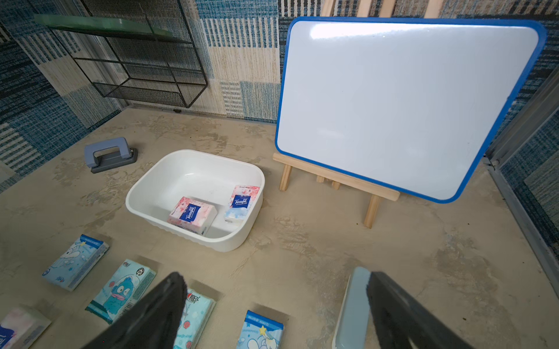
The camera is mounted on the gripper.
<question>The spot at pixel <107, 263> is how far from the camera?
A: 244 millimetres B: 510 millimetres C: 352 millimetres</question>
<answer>C</answer>
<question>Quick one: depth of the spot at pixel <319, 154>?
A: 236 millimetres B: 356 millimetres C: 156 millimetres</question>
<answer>B</answer>
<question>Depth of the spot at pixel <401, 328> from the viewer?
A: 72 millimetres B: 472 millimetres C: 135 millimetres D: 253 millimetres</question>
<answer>A</answer>
